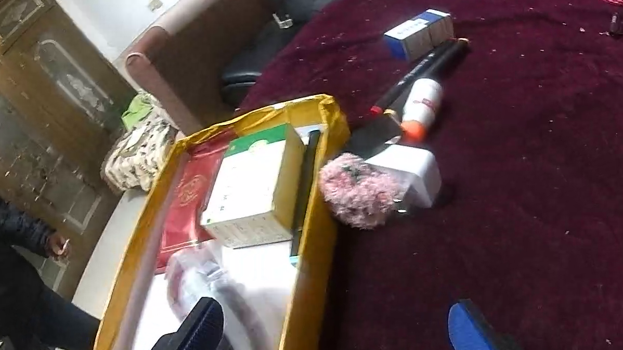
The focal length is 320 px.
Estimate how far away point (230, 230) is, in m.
0.25
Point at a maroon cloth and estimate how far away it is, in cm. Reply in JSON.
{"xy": [595, 223], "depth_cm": 15.9}
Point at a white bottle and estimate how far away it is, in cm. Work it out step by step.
Pixel: (425, 94)
Opposite edges: (404, 105), (435, 115)
Apparent size = √((435 − 404)² + (115 − 105)²) = 33 px
True size ≈ 2.7 cm
Distance = focal length × true size / apparent size = 320 × 2.7 / 33 = 26.2 cm
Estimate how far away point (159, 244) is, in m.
0.32
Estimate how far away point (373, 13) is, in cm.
47.2
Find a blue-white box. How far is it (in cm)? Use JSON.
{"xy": [425, 31], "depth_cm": 31.6}
